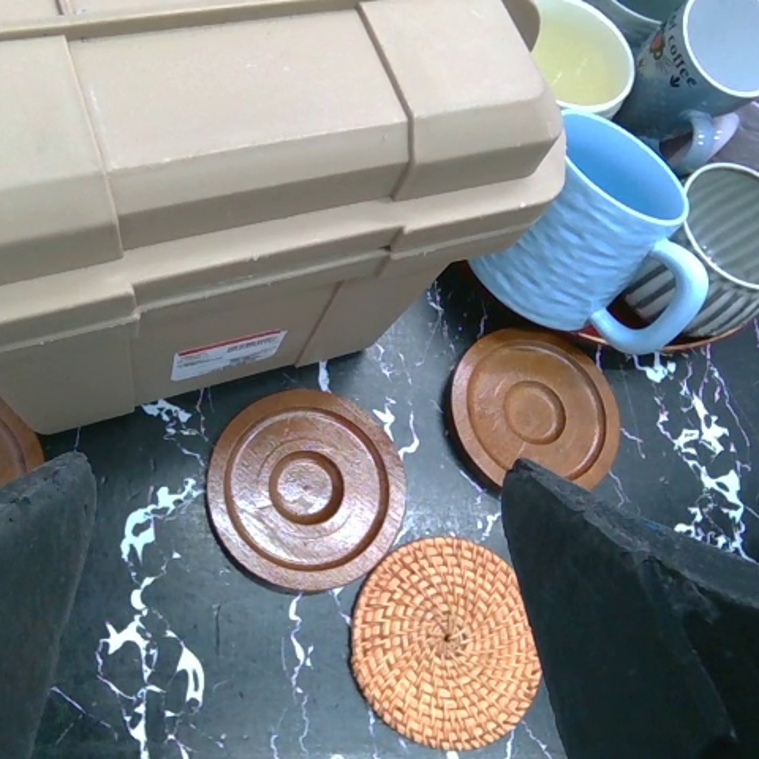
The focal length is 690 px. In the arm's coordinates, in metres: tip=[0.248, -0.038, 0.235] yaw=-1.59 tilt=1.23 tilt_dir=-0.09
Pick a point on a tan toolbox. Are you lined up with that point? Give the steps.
Tan toolbox: pixel (139, 196)
Going straight down, the gripper lands at: (214, 564)
Error right in the picture ≈ -0.039 m
Error up in the picture ≈ 0.075 m
Picture right, in the arm's axes = (cos(yaw), sin(yaw)) = (cos(-1.59), sin(-1.59)) = (-0.019, -1.000)
Picture up, in the arm's axes = (-sin(yaw), cos(yaw)) = (1.000, -0.019)
Move = error right · picture right + error up · picture up = -0.039 · (-0.019, -1.000) + 0.075 · (1.000, -0.019) = (0.076, 0.038) m
New position = tip + move = (0.248, -0.038) + (0.076, 0.038) = (0.324, 0.000) m
Length of the move = √(0.076² + 0.038²) = 0.085 m
Lined up (within 0.02 m)? 0.085 ≥ 0.02, so no
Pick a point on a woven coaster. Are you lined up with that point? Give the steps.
Woven coaster: pixel (446, 671)
Going straight down, the gripper lands at: (214, 564)
Error right in the picture ≈ 0.123 m
Error up in the picture ≈ -0.053 m
Picture right, in the arm's axes = (cos(yaw), sin(yaw)) = (cos(-1.59), sin(-1.59)) = (-0.019, -1.000)
Picture up, in the arm's axes = (-sin(yaw), cos(yaw)) = (1.000, -0.019)
Move = error right · picture right + error up · picture up = 0.123 · (-0.019, -1.000) + (-0.053) · (1.000, -0.019) = (-0.055, -0.122) m
New position = tip + move = (0.248, -0.038) + (-0.055, -0.122) = (0.193, -0.160) m
Length of the move = √((-0.055)² + (-0.122)²) = 0.134 m
Lined up (within 0.02 m)? 0.134 ≥ 0.02, so no
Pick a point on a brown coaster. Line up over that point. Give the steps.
Brown coaster: pixel (307, 486)
Going straight down, the gripper lands at: (214, 564)
Error right in the picture ≈ 0.048 m
Error up in the picture ≈ 0.042 m
Picture right, in the arm's axes = (cos(yaw), sin(yaw)) = (cos(-1.59), sin(-1.59)) = (-0.019, -1.000)
Picture up, in the arm's axes = (-sin(yaw), cos(yaw)) = (1.000, -0.019)
Move = error right · picture right + error up · picture up = 0.048 · (-0.019, -1.000) + 0.042 · (1.000, -0.019) = (0.041, -0.049) m
New position = tip + move = (0.248, -0.038) + (0.041, -0.049) = (0.289, -0.087) m
Length of the move = √(0.041² + (-0.049)²) = 0.064 m
Lined up already (within 0.02 m)? 0.064 ≥ 0.02, so no
